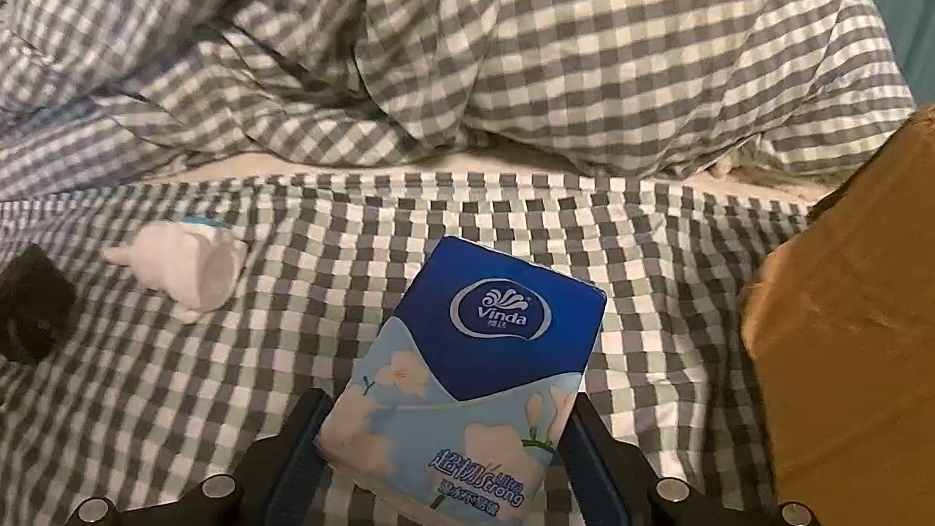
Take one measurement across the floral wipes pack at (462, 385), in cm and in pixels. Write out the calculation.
True size ≈ 5.0 cm
Edge pixels: (370, 346), (562, 429)
Size in pixels = √((562 − 370)² + (429 − 346)²) = 209 px
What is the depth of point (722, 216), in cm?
24.0
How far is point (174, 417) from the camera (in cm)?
17.8
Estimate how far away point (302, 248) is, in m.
0.240
